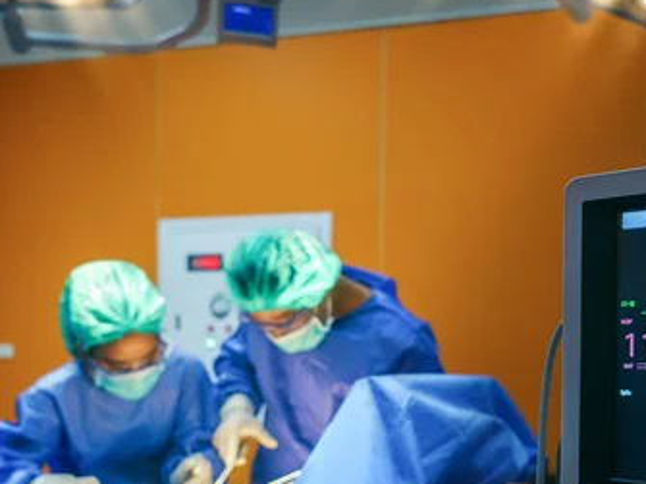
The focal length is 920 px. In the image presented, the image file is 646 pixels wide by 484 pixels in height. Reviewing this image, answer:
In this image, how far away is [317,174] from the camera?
3.81 m

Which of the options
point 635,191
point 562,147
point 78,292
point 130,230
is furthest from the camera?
point 130,230

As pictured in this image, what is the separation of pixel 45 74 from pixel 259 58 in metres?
1.06

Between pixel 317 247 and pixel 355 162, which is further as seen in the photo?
pixel 355 162

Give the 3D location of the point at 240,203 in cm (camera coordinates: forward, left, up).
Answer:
(396, 35, 16)

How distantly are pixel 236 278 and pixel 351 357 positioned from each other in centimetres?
38

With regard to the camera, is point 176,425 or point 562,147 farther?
point 562,147

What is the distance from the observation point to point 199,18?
187 cm

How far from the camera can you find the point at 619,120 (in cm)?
328

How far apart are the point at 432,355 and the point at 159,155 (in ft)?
6.66

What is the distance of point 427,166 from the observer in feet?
11.8

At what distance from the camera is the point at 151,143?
414 cm

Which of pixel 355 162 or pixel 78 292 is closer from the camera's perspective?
pixel 78 292

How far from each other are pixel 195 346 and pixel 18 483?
1883mm

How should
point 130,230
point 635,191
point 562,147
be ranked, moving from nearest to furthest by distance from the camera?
point 635,191 → point 562,147 → point 130,230

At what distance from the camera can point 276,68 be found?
3.91 metres

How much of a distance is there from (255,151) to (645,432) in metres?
3.18

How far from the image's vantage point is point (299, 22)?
3.81 meters

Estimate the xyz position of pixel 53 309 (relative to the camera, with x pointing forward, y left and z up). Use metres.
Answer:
(4.24, 1.19, -0.30)

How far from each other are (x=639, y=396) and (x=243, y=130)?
3.22 metres

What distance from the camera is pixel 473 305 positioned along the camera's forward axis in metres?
3.50

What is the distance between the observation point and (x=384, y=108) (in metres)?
3.70

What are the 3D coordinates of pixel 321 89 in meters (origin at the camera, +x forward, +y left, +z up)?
(3.82, 0.00, 0.63)
